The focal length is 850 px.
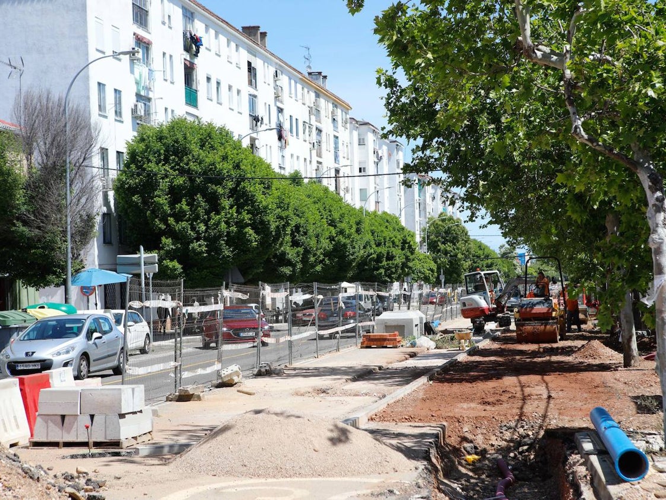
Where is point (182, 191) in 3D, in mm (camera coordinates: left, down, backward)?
(7113, -2736, -40316)

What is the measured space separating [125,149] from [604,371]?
101ft

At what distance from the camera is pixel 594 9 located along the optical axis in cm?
924

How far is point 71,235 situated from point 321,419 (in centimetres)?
2628

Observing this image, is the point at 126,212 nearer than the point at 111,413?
No

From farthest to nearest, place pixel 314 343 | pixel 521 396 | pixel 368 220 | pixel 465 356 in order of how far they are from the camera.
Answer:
pixel 368 220, pixel 314 343, pixel 465 356, pixel 521 396

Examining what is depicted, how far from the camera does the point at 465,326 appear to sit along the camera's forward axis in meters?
46.6

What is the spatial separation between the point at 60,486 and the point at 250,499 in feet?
5.51

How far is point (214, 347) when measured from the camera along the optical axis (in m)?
17.9

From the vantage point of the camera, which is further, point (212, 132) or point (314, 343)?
point (212, 132)

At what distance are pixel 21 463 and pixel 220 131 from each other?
36.8 meters

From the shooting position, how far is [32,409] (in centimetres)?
1165

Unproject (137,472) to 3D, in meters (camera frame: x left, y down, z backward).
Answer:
(2.06, 2.34, -8.97)

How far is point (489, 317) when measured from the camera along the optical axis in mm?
39559

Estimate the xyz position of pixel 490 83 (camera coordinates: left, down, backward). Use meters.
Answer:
(-2.06, -2.17, -11.12)

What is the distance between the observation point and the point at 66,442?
35.7ft

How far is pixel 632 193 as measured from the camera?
10295 mm

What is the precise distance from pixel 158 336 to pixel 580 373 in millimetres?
9116

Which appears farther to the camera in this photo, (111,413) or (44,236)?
(44,236)

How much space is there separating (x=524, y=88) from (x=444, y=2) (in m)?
1.49

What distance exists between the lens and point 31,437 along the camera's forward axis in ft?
36.6

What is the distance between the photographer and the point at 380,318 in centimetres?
3176

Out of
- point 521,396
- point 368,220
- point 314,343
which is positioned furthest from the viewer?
point 368,220
